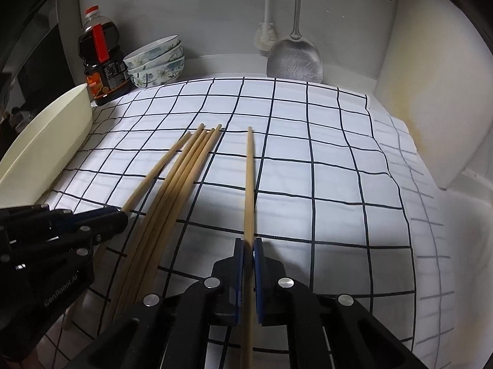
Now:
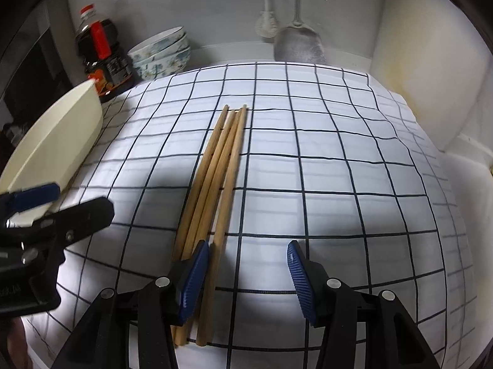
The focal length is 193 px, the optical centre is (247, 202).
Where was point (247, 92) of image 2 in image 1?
[226, 110]
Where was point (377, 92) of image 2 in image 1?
[374, 116]
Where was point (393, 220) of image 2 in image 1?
[356, 278]
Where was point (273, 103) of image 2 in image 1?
[249, 125]
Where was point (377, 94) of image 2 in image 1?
[375, 119]
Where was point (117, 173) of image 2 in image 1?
[88, 184]
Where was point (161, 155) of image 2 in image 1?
[125, 173]
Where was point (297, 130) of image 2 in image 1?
[264, 159]
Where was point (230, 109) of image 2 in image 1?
[204, 129]
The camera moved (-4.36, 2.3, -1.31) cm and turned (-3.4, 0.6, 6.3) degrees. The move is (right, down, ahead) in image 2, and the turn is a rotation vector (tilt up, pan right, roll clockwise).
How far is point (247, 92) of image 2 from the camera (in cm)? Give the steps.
In image 1: (226, 110)
Lens distortion: too large to triangulate
Depth ~ 23.9 cm
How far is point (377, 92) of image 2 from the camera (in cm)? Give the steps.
In image 1: (374, 116)
Lens distortion: too large to triangulate
Depth ~ 22.2 cm
